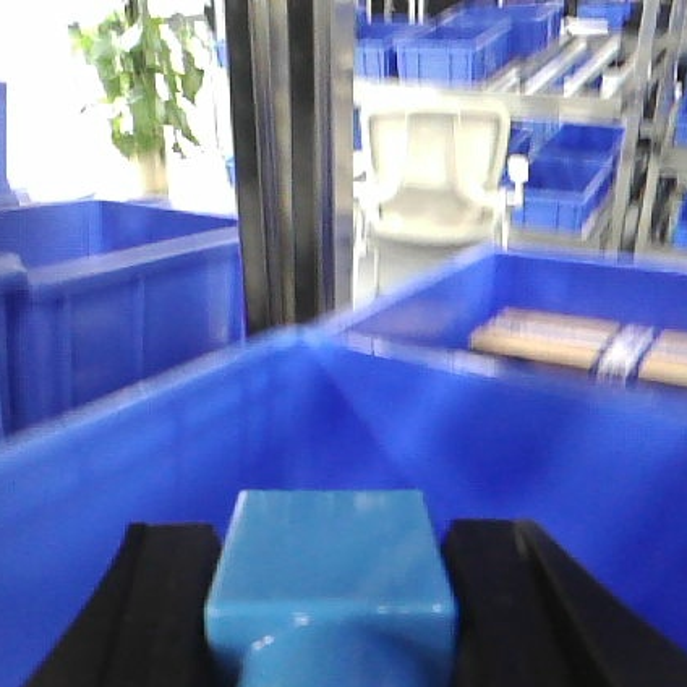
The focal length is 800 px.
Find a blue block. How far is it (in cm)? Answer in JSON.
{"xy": [332, 611], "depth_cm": 9.0}
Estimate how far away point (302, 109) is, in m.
0.744
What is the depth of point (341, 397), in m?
0.516
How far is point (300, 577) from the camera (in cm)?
9.5
